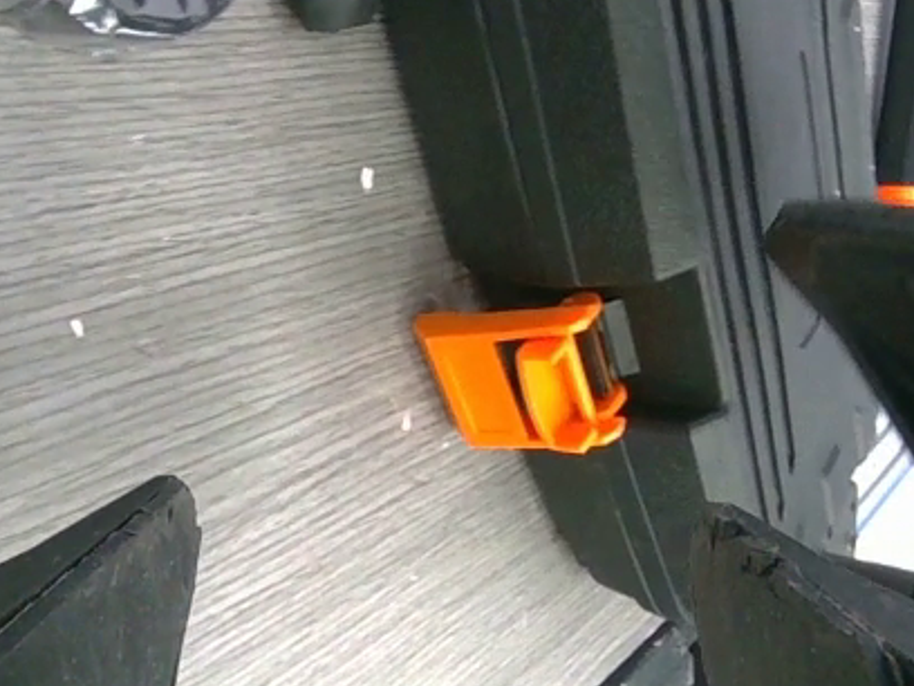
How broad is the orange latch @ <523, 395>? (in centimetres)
4.3 cm
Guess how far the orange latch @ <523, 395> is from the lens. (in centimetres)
24.0 cm
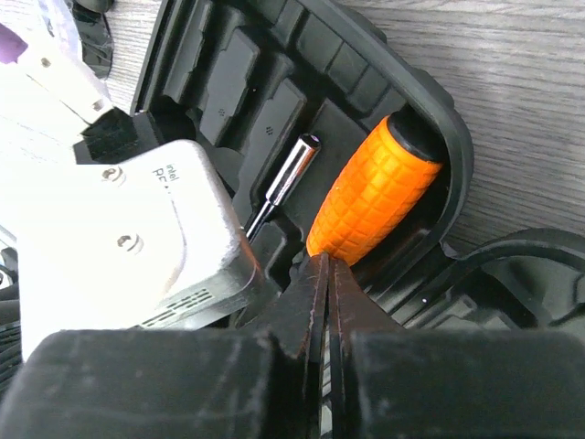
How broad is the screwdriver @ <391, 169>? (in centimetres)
2.5 cm
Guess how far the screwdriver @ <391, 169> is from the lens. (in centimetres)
12.0 cm
